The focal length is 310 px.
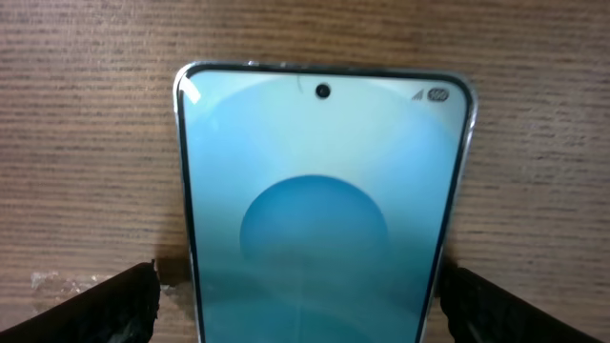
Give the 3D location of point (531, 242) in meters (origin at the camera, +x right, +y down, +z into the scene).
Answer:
(0.071, 0.022, 0.095)

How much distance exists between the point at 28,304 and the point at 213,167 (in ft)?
0.30

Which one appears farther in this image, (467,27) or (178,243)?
(178,243)

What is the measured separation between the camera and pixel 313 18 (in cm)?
7.6

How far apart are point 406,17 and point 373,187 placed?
4.3 centimetres

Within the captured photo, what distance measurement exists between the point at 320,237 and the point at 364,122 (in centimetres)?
3.5

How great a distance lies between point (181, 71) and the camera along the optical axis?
8.1 centimetres

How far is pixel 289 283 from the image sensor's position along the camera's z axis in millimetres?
93

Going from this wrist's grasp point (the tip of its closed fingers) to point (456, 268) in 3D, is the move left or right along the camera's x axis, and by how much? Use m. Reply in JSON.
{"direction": "right", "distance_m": 0.047}

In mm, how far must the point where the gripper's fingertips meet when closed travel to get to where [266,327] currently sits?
20

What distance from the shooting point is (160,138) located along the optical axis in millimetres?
87

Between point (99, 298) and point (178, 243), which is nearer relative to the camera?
point (99, 298)

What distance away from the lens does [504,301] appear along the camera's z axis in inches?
2.80

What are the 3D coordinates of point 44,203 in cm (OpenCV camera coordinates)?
(-8.1, 1.0, 9.5)

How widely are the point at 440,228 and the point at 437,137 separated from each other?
27mm

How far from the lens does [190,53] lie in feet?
0.26

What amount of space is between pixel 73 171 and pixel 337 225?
0.08 meters

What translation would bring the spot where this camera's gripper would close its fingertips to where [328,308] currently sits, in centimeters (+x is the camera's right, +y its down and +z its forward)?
(0.8, 0.9, 0.1)

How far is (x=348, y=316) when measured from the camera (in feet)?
0.32

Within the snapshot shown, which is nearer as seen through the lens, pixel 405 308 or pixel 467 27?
pixel 467 27

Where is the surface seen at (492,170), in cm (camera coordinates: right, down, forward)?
(5.4, -0.1, 8.8)

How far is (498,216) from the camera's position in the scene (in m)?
0.09

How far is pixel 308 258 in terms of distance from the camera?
91 millimetres

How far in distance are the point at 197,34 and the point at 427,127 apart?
63mm
